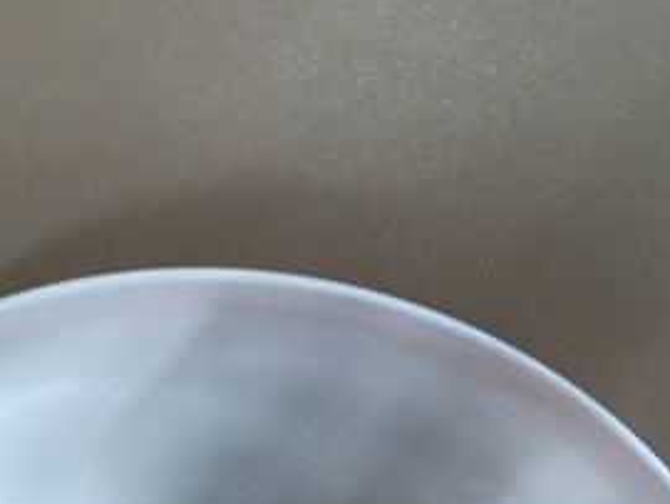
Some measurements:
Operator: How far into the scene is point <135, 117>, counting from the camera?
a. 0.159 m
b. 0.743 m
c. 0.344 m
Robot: a
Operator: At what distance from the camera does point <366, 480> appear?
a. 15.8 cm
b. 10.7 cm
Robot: a
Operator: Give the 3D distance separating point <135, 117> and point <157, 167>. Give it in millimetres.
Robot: 9 mm.
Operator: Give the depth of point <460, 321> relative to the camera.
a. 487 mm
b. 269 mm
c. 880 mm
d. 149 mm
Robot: d
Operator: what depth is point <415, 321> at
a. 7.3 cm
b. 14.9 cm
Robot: b
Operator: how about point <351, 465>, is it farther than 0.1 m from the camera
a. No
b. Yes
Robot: b
